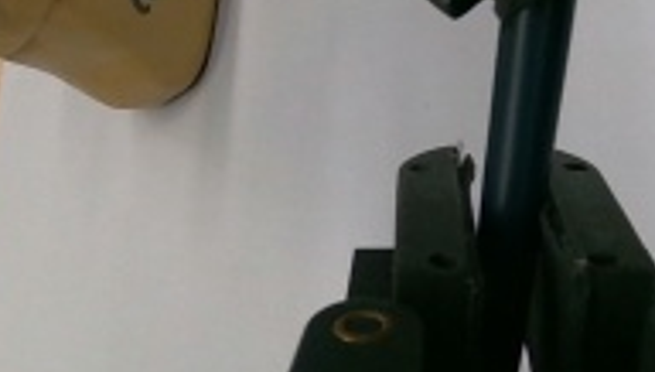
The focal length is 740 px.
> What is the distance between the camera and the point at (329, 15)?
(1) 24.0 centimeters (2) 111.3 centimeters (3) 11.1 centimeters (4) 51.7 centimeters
1
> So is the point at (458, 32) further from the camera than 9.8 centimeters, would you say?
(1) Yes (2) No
1
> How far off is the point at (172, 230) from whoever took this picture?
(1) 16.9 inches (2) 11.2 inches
2
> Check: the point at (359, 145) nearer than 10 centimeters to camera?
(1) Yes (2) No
2
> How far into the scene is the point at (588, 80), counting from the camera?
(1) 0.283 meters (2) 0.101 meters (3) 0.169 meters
3
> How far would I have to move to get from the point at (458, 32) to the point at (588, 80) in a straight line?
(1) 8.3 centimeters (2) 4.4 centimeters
2
